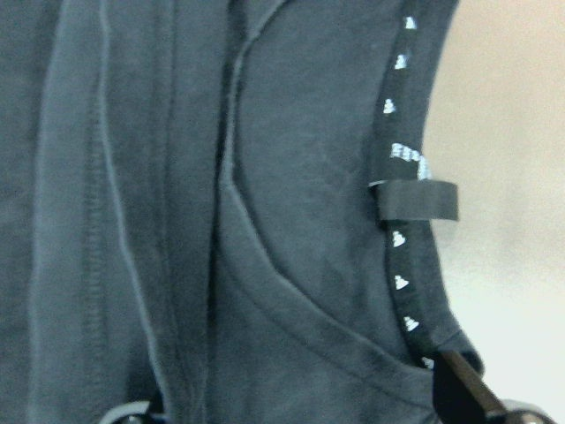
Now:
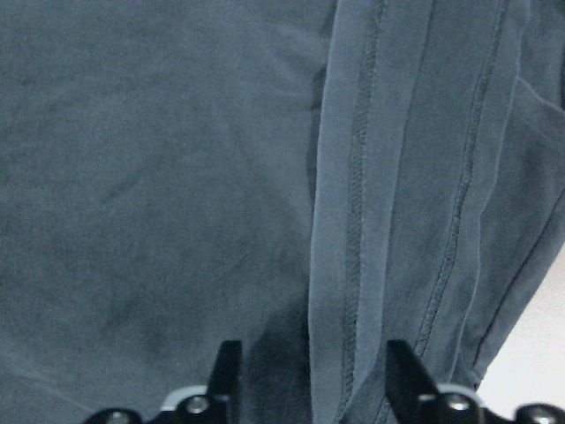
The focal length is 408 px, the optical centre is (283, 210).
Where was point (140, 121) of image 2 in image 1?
out of view
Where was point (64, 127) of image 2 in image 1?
out of view
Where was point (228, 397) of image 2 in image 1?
on the gripper
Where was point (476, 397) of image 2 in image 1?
on the gripper
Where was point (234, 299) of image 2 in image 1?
out of view
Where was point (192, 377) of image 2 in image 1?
out of view
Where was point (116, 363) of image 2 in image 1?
out of view
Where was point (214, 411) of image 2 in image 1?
on the gripper
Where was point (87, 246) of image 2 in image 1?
out of view
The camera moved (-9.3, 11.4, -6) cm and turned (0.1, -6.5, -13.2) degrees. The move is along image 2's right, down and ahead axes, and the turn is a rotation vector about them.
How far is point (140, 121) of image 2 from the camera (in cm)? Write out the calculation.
In image 1: out of view, so can't triangulate
Estimated depth ≈ 18.1 cm
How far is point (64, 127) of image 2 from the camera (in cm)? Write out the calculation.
In image 1: out of view, so can't triangulate
Estimated depth ≈ 17.4 cm
